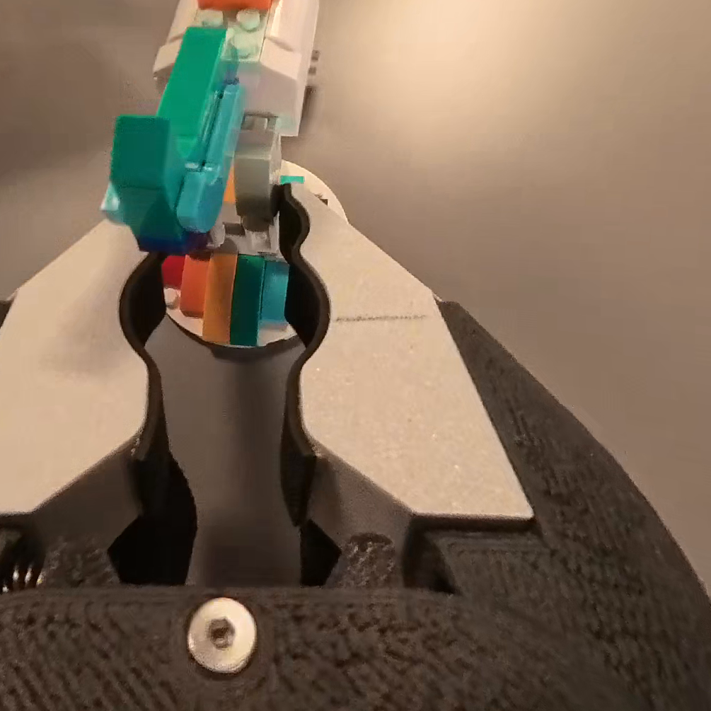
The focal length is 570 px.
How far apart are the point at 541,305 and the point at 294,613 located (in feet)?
0.446

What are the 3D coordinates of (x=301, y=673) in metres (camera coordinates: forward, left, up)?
(0.054, 0.006, -0.026)

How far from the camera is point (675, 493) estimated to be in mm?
166

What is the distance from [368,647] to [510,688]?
0.011 metres

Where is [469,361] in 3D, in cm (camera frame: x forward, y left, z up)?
(9.1, -1.5, 0.1)

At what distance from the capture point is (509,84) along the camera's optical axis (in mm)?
193

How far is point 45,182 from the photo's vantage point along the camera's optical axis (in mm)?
172

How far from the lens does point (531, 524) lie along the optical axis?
74 mm

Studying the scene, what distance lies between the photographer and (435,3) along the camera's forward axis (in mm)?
200

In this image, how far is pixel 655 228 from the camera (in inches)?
7.21

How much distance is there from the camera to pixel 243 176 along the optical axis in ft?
0.382

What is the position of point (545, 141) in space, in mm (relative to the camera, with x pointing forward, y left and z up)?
(188, -58, 70)

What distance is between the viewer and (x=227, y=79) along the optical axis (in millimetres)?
98

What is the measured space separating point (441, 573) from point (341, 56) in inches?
7.04

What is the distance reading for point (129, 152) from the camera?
69mm
